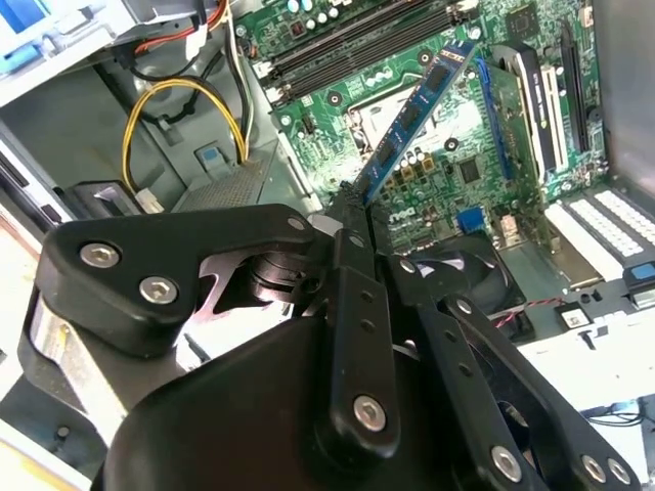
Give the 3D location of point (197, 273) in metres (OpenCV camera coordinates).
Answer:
(-0.026, 0.006, 0.082)

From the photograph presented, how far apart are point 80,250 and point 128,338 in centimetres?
1.8

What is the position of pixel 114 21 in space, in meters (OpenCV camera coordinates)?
(-0.087, -0.092, 0.166)

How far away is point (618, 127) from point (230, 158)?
31.9cm

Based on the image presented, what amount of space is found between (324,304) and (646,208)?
335 millimetres

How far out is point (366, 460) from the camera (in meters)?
0.059

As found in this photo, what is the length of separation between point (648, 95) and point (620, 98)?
0.029 meters

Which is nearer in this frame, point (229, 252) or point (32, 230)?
point (229, 252)

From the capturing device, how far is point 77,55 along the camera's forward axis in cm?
17.3

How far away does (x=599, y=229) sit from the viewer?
0.318 meters

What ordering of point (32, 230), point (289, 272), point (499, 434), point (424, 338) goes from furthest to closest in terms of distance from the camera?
1. point (32, 230)
2. point (289, 272)
3. point (424, 338)
4. point (499, 434)

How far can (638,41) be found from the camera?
26.2cm

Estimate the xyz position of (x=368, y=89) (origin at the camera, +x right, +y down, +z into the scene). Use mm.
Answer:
(34, -121, 318)

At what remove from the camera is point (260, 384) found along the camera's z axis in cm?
6.8

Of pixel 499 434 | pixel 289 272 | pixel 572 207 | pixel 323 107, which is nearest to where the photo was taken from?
pixel 499 434

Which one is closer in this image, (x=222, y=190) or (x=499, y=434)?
(x=499, y=434)

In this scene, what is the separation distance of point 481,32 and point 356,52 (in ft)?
0.303

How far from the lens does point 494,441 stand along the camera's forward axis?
68 millimetres

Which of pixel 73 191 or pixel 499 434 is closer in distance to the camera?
pixel 499 434

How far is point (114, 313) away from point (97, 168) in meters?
0.243

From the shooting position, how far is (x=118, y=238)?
0.079 metres

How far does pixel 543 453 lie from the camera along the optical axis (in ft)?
0.271

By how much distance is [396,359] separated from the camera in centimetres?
8.9
